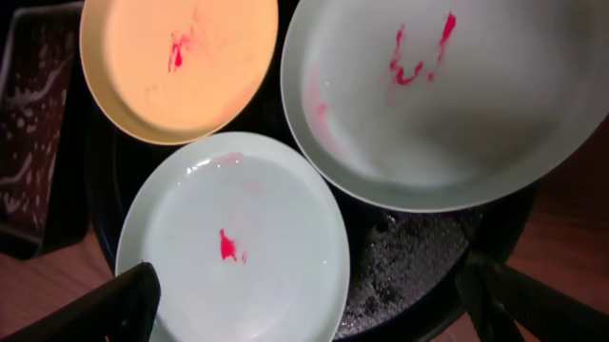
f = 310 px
(1) Which lies at the greater depth: the yellow plate at (x=181, y=66) or the spot at pixel (x=318, y=123)?
1. the spot at pixel (x=318, y=123) 2. the yellow plate at (x=181, y=66)
Solution: 2. the yellow plate at (x=181, y=66)
(2) Which lies at the greater depth: the spot at pixel (x=170, y=41) or the spot at pixel (x=298, y=268)?
1. the spot at pixel (x=170, y=41) 2. the spot at pixel (x=298, y=268)
Solution: 1. the spot at pixel (x=170, y=41)
(3) Which lies at the greater depth: the spot at pixel (x=366, y=295) or the spot at pixel (x=206, y=147)?
1. the spot at pixel (x=206, y=147) 2. the spot at pixel (x=366, y=295)
Solution: 1. the spot at pixel (x=206, y=147)
(4) Which lies at the greater depth: the spot at pixel (x=415, y=23) or the spot at pixel (x=249, y=162)?
1. the spot at pixel (x=249, y=162) 2. the spot at pixel (x=415, y=23)
Solution: 1. the spot at pixel (x=249, y=162)
(5) Give an estimate of the distance between the spot at pixel (x=170, y=41) and the yellow plate at (x=181, y=66).
Solution: 1 inch
(6) Estimate, in the real 3D scene, the distance from the spot at pixel (x=415, y=23) to the spot at pixel (x=249, y=162).
1. 6 inches 2. 12 inches
Solution: 1. 6 inches
